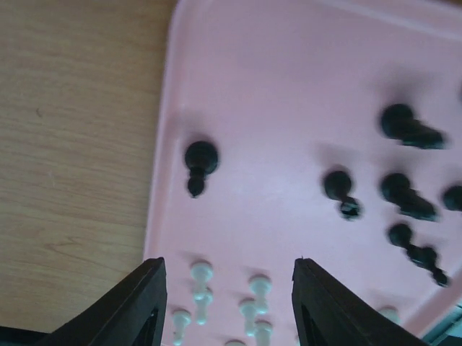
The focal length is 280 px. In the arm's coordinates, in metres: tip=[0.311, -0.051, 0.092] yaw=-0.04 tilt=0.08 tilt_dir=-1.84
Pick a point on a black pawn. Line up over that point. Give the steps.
Black pawn: pixel (201, 156)
Going straight down, the gripper lands at: (232, 169)
Error right in the image: about -0.017 m
Error up in the image: about 0.012 m
Image right, in the arm's axes = (cos(yaw), sin(yaw)) = (cos(-0.04), sin(-0.04)) = (0.999, -0.040)
Image up, in the arm's axes = (-sin(yaw), cos(yaw)) = (0.040, 0.999)
Move = error right * image right + error up * image up = -0.017 * (0.999, -0.040) + 0.012 * (0.040, 0.999) = (-0.017, 0.013) m
Goal = tip + move = (0.311, -0.051) + (-0.017, 0.013) = (0.294, -0.038) m
Length of the move = sqrt((-0.017)^2 + 0.013^2) = 0.021 m
Lined up before moving (within 0.02 m)? 0.021 >= 0.02, so no
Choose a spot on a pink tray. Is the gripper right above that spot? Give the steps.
Pink tray: pixel (286, 82)
Going straight down, the gripper lands at: (232, 169)
Error right in the image: about 0.025 m
Error up in the image: about 0.049 m
Image right, in the arm's axes = (cos(yaw), sin(yaw)) = (cos(-0.04), sin(-0.04)) = (0.999, -0.040)
Image up, in the arm's axes = (-sin(yaw), cos(yaw)) = (0.040, 0.999)
Move = error right * image right + error up * image up = 0.025 * (0.999, -0.040) + 0.049 * (0.040, 0.999) = (0.027, 0.048) m
Goal = tip + move = (0.311, -0.051) + (0.027, 0.048) = (0.338, -0.003) m
Length of the move = sqrt(0.027^2 + 0.048^2) = 0.055 m
Lined up (within 0.02 m)? 0.055 >= 0.02, so no
